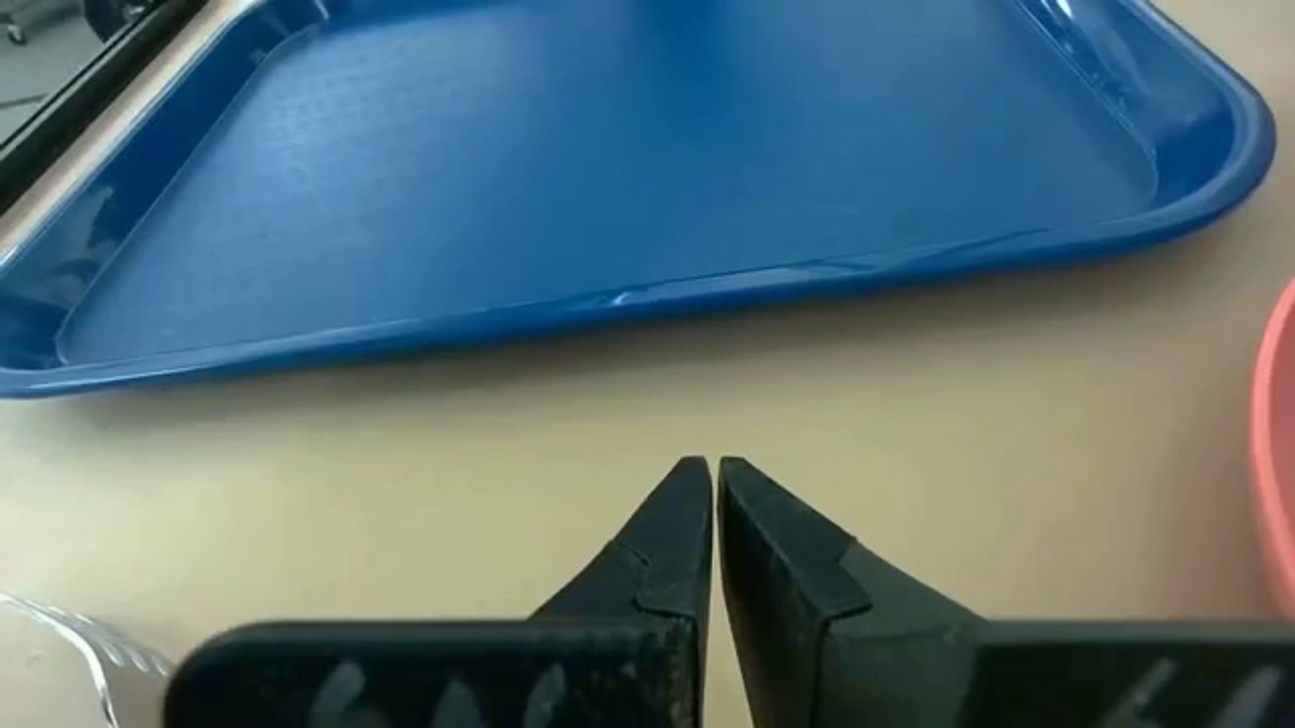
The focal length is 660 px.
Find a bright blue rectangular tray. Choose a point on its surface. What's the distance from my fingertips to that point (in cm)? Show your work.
Where the fingertips would meet: at (713, 485), depth ≈ 11.0 cm
Bright blue rectangular tray: at (419, 172), depth ≈ 29.5 cm
Forward = object depth - fingertip depth = 29.5 - 11.0 = 18.5 cm
Right of the fingertips ≈ -11.5 cm
Down from the fingertips ≈ -10.9 cm
Total distance = √(forward² + right² + down²) = √(18.5² + (-11.5)² + (-10.9)²) = 24.4 cm
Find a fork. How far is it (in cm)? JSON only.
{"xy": [128, 666], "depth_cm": 17.7}
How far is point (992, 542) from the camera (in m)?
0.160
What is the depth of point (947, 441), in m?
0.177
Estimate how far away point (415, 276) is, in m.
0.253
